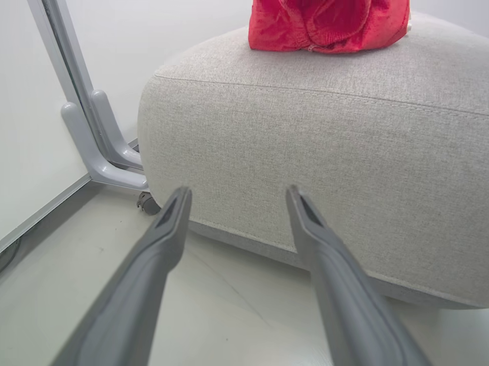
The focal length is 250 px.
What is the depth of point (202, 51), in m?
0.335
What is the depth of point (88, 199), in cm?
61.0
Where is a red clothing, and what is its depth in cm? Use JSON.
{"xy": [326, 25], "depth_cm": 25.0}
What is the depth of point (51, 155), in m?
0.480
